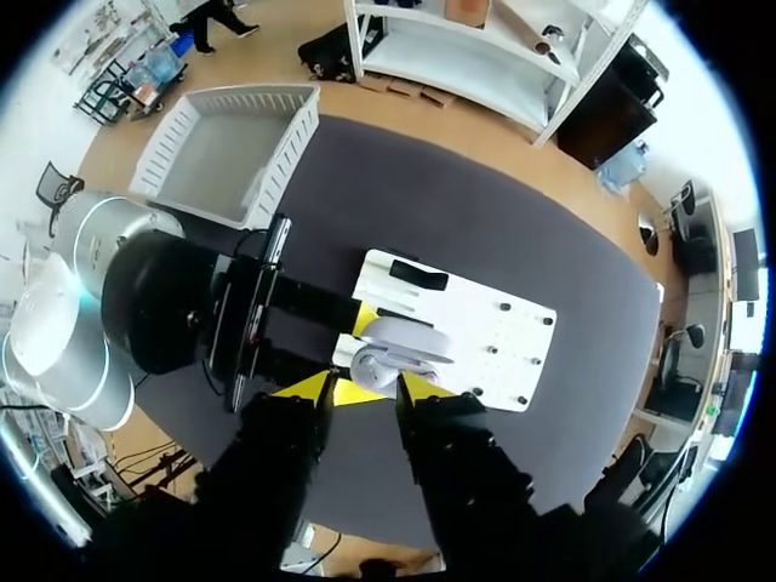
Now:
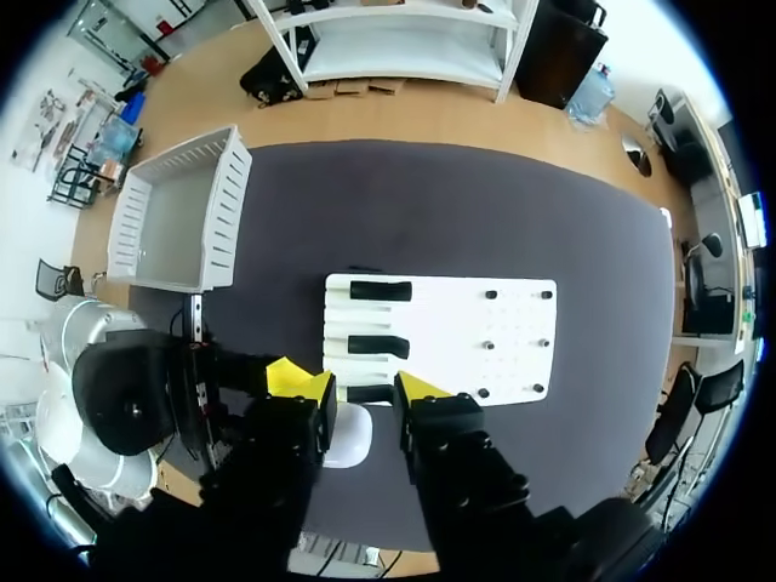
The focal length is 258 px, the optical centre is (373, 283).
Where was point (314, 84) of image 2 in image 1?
[370, 74]
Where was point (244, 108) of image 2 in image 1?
[293, 75]
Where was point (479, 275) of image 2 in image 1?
[497, 288]
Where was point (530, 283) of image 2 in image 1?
[537, 307]
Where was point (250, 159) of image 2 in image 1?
[317, 122]
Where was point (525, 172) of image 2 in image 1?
[555, 215]
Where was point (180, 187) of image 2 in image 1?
[233, 126]
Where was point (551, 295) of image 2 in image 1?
[551, 322]
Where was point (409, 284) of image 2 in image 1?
[445, 276]
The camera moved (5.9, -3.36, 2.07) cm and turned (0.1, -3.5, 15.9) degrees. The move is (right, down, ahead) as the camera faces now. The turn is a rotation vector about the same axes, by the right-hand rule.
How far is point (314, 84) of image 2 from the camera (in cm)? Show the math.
Match in image 1: (370, 74)
Lens distortion: too large to triangulate
Depth ~ 116.7 cm
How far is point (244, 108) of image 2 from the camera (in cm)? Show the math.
Match in image 1: (293, 75)
Lens distortion: too large to triangulate
Depth ~ 128.2 cm
